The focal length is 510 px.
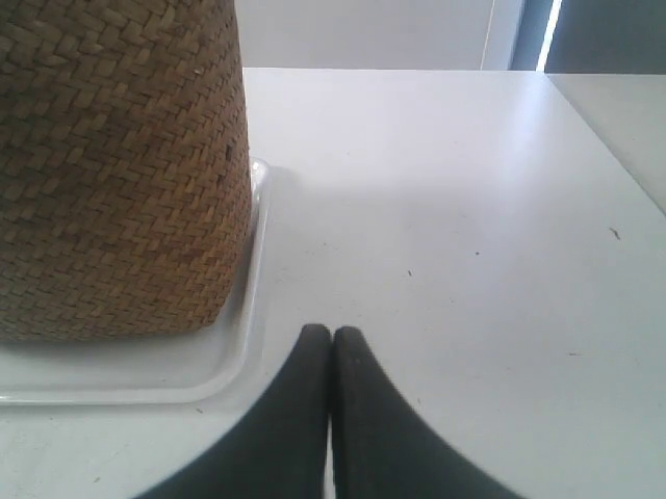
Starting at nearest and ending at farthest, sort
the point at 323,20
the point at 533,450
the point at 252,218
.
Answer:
the point at 533,450
the point at 252,218
the point at 323,20

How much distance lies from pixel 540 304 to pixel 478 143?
23.0 centimetres

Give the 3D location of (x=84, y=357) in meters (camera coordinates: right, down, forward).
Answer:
(-0.153, 0.081, 0.322)

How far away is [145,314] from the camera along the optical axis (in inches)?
11.71

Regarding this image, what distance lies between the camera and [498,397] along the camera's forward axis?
297 mm

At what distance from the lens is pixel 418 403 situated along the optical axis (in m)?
0.293

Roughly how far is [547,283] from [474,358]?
3.72 inches

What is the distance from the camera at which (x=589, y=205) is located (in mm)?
448

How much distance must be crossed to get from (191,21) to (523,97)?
19.98 inches

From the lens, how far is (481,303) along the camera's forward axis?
355mm

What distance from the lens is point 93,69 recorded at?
20.0 centimetres

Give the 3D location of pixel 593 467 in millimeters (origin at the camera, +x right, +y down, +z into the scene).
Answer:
(134, 123, 264)

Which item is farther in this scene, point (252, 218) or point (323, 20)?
point (323, 20)

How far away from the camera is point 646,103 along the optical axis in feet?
1.998

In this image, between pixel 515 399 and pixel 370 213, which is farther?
pixel 370 213

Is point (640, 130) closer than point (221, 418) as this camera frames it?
No

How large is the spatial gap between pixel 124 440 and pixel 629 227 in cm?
40.0

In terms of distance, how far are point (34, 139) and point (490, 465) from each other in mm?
261

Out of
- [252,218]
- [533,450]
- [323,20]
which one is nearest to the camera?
[533,450]

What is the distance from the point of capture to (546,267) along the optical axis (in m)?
0.384

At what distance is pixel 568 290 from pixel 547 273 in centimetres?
1.9

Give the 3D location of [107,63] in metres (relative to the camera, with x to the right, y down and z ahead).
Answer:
(-0.087, -0.064, 0.201)

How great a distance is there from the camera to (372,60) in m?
0.778
